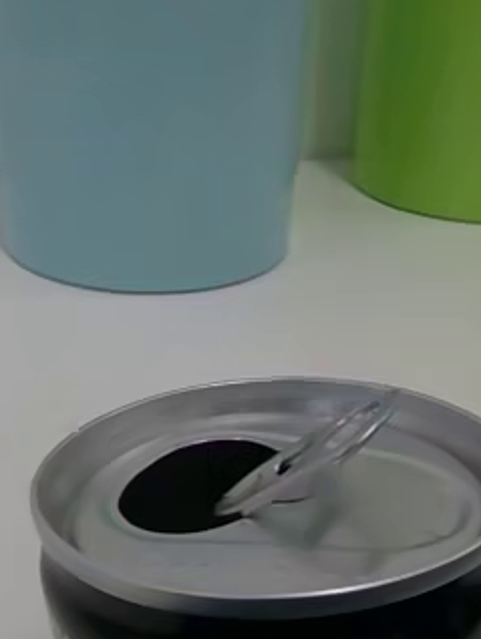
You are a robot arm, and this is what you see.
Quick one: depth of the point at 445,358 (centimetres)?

The estimated depth of the point at 445,358 from the camera is 33.5 centimetres.

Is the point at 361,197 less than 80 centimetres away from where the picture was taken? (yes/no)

yes

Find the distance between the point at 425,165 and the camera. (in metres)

Relative to the camera, the point at 425,165 sits at a depth of 0.497 metres.

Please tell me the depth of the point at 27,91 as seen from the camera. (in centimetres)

The point at 27,91 has a depth from the camera of 35.4 centimetres.

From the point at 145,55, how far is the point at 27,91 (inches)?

The Euclidean distance from the point at 145,55 to the point at 27,91 measures 2.2 inches.

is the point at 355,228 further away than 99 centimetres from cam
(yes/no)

no

